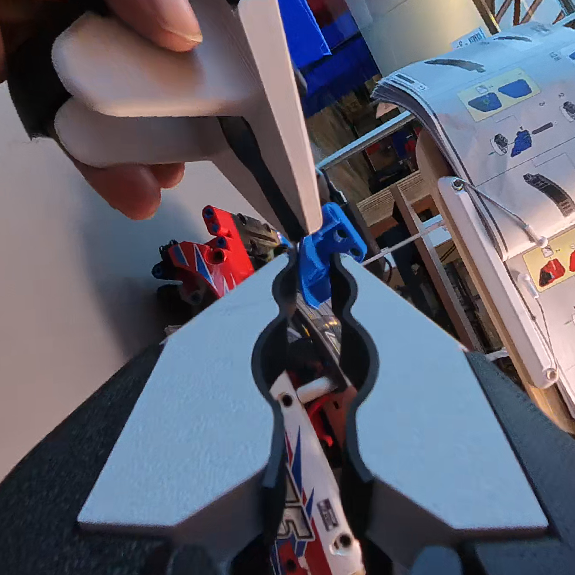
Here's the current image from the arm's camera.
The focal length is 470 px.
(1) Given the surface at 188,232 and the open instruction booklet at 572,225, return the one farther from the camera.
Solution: The open instruction booklet at 572,225
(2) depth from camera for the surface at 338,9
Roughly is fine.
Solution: 484 centimeters
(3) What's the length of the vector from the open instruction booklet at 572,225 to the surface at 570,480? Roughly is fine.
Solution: 44 centimeters
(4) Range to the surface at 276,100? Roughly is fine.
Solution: 13 centimeters
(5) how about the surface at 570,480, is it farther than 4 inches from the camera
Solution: No
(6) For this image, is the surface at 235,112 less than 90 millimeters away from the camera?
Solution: No
